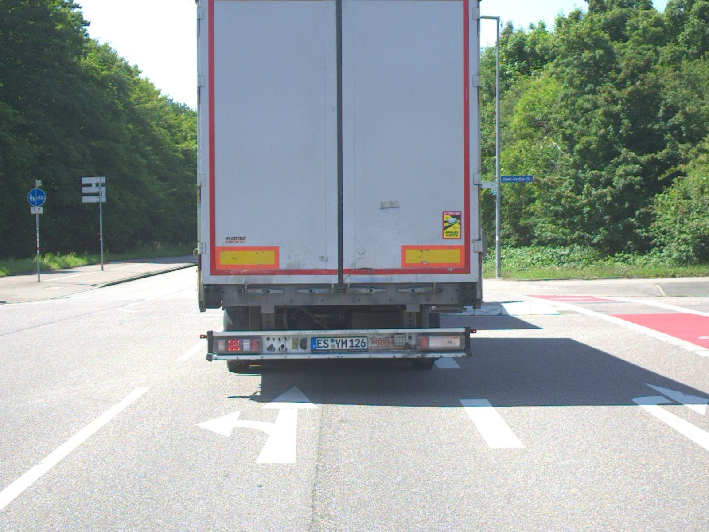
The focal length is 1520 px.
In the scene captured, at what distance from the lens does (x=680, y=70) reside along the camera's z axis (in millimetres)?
49968

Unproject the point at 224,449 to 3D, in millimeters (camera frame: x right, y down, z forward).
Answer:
(-920, 1292, 10795)

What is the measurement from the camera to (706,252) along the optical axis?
4360 centimetres

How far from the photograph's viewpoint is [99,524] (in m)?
7.95

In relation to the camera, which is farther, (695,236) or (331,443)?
(695,236)

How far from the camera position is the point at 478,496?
876 cm

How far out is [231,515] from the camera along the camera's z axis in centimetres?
828

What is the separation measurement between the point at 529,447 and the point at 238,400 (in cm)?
352

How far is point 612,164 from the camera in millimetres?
49911

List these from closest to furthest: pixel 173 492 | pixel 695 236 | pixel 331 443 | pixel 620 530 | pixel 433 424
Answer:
1. pixel 620 530
2. pixel 173 492
3. pixel 331 443
4. pixel 433 424
5. pixel 695 236

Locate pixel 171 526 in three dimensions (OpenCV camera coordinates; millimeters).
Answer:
(-964, 1363, 7994)

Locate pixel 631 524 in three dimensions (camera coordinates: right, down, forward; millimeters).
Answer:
(1457, 1352, 7992)

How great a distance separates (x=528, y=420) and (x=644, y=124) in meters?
38.0

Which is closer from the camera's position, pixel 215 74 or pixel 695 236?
pixel 215 74

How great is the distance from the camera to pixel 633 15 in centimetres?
6194

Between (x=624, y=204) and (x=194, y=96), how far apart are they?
127 feet

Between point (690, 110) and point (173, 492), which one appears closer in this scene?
point (173, 492)

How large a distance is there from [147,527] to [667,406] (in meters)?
6.46

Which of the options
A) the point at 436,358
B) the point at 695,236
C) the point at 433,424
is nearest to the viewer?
the point at 433,424

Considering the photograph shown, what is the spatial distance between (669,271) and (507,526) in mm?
35952

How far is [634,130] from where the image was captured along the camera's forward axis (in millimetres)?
49538

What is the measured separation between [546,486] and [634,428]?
287cm

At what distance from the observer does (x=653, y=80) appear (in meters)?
49.1
